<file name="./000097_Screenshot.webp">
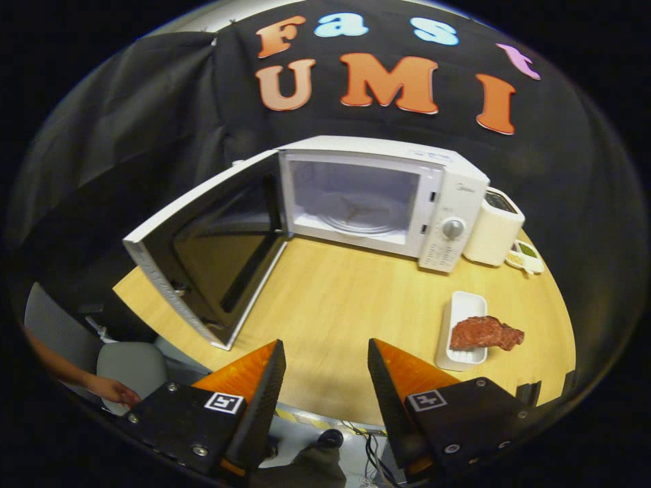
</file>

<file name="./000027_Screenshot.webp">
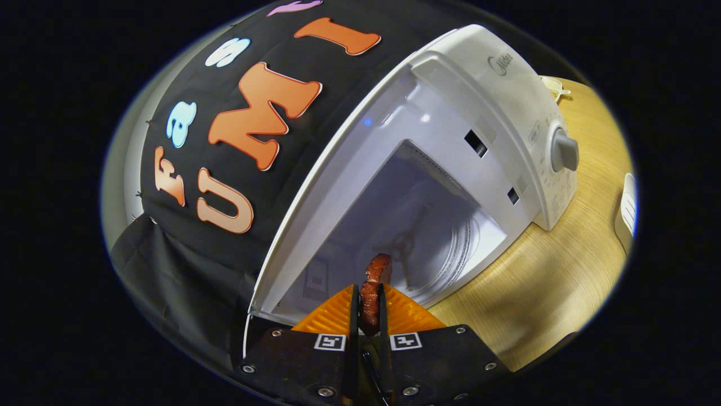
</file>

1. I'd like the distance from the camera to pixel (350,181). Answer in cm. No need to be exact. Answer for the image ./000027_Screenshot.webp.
10
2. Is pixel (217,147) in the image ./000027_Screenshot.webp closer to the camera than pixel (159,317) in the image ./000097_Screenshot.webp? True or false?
false
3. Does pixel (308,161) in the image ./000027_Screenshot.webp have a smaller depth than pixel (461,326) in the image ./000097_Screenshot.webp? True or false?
false
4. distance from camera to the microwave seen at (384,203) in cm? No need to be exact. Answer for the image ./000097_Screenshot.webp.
60
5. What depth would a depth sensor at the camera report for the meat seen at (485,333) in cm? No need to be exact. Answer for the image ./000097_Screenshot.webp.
22
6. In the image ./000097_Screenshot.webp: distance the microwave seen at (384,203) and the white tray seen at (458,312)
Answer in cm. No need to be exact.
39
